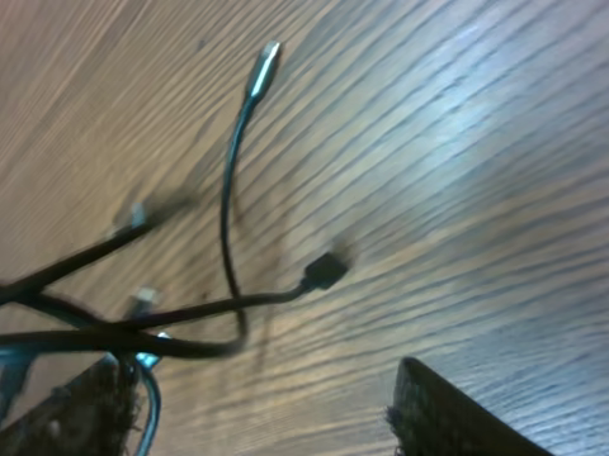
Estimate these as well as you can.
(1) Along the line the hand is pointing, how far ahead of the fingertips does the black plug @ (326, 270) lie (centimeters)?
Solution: 12.1
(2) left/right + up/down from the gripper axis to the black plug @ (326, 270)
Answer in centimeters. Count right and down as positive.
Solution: +2.9, +4.3
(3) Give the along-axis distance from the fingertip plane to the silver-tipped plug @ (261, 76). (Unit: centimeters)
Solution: 16.5
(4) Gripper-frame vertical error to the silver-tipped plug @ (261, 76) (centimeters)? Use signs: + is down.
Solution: -5.2
